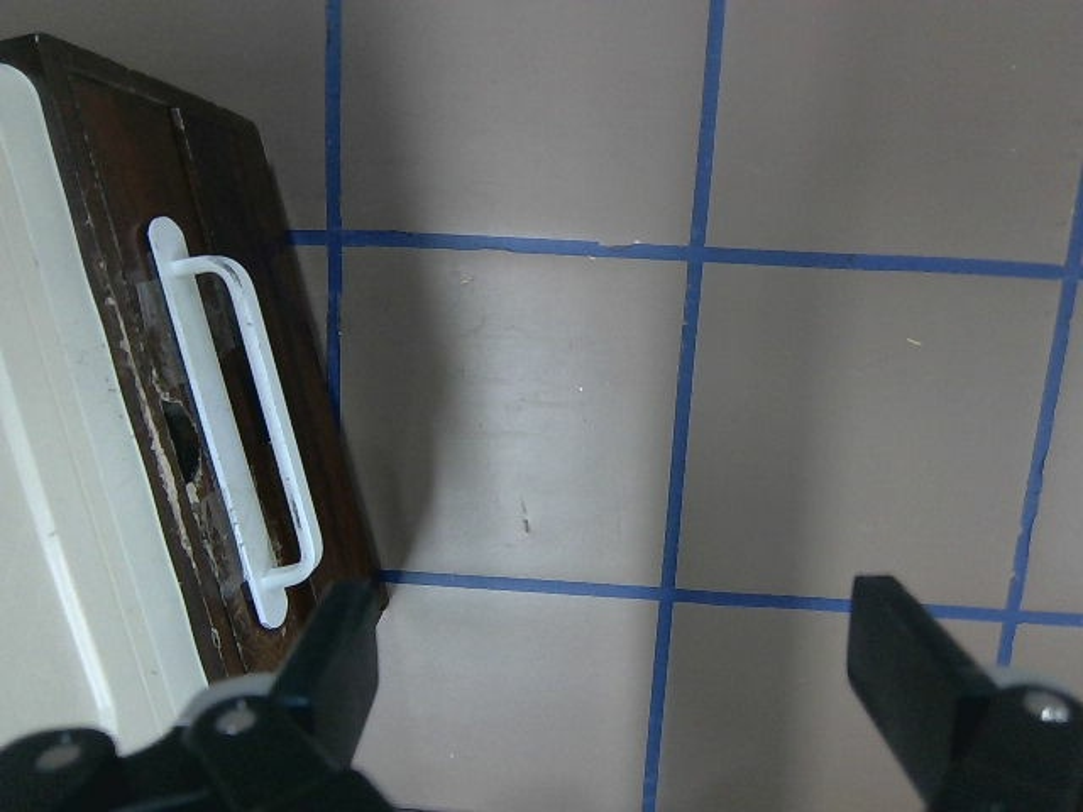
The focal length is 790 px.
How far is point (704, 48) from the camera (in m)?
0.484
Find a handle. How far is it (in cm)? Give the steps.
Position in the image: (178, 269)
Edge pixels: (199, 255), (292, 584)
Apparent size = sqrt((292 - 199)**2 + (584 - 255)**2) = 342 px
Physical size ~ 16.4 cm
Depth = focal length * physical size / apparent size = 790 * 16.4 / 342 = 37.9 cm
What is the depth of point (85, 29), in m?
0.498
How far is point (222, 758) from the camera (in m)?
0.093
